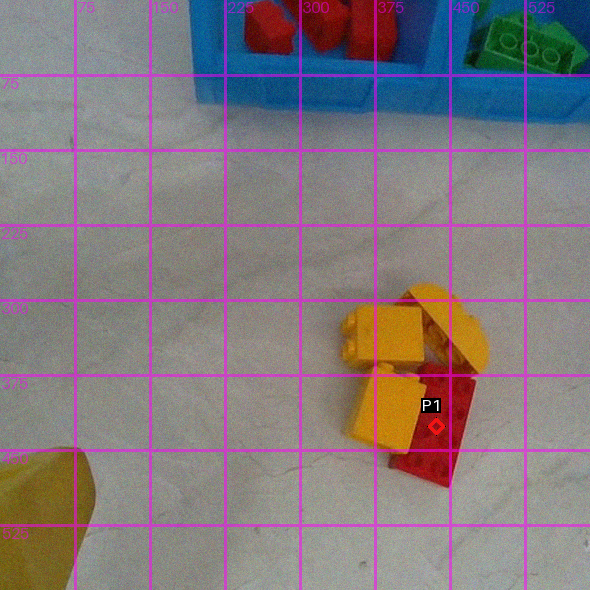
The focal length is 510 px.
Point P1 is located 20.3 cm from the end effector's fingertips.
